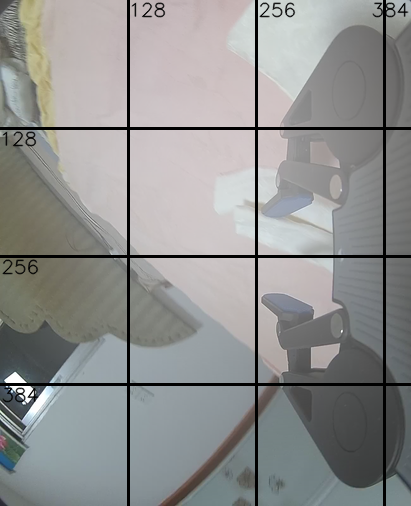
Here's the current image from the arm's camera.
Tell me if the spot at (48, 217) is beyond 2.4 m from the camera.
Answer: nope
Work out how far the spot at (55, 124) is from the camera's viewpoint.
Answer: 0.346 m.
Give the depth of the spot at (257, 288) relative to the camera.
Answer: Close to 0.332 m.
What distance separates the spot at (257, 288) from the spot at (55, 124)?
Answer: Around 0.494 m, point to point.
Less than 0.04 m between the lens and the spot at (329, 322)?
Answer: nope
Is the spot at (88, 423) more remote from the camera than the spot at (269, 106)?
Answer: yep
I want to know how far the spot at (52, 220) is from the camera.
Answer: It's about 1.202 m away.
